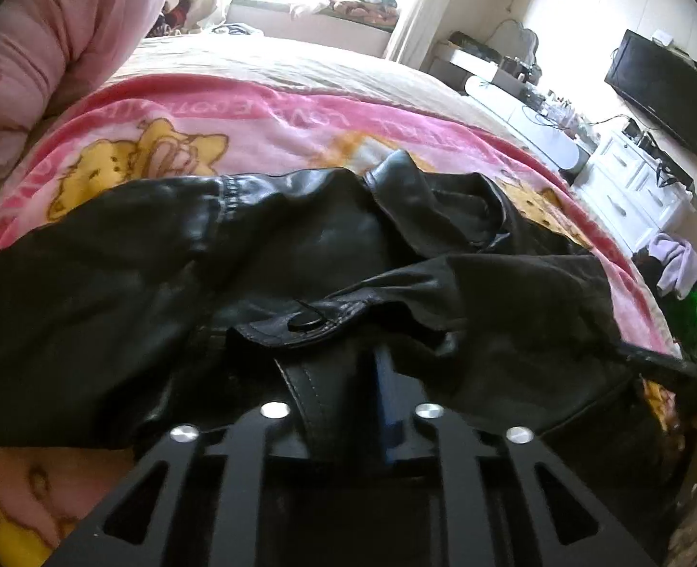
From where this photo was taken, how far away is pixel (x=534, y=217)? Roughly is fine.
37 centimeters
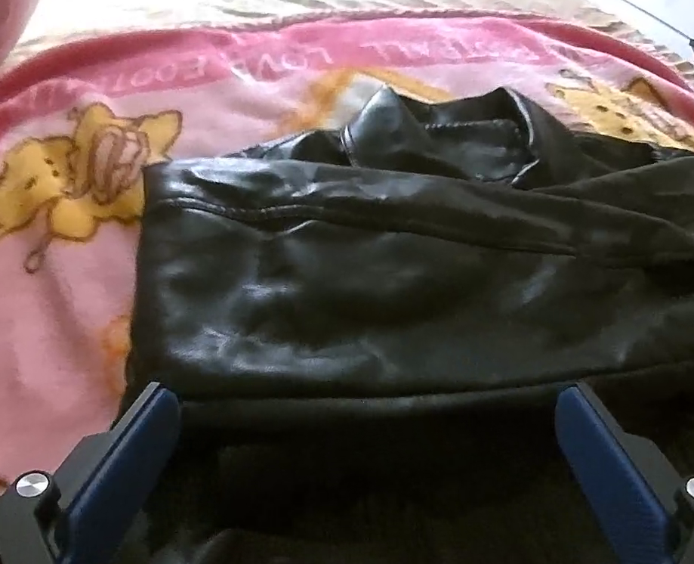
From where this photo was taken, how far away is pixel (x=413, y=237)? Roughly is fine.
24 centimeters
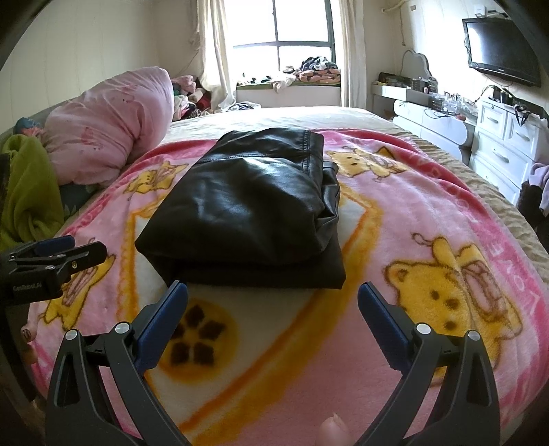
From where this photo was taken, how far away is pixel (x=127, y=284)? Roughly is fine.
22 centimeters
